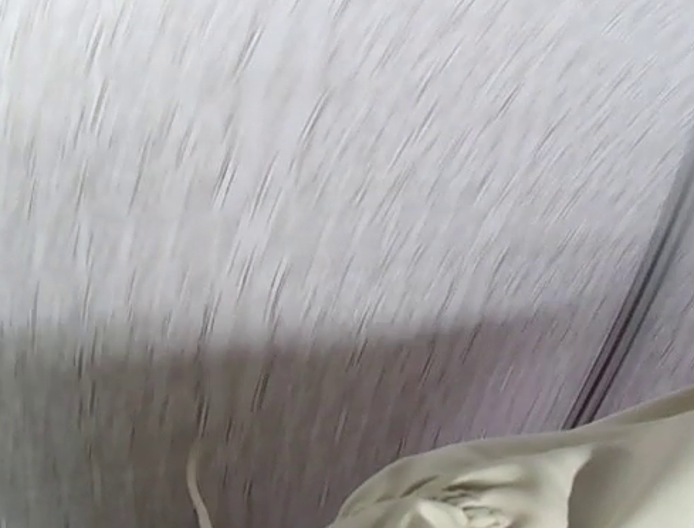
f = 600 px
The spot at [78, 525] sits 42.5 cm from the camera.
The spot at [16, 156] sits 29.0 cm from the camera.
The spot at [281, 335] sits 46.8 cm from the camera.
The spot at [122, 90] sits 31.2 cm from the camera.
The spot at [561, 341] sits 75.0 cm from the camera.
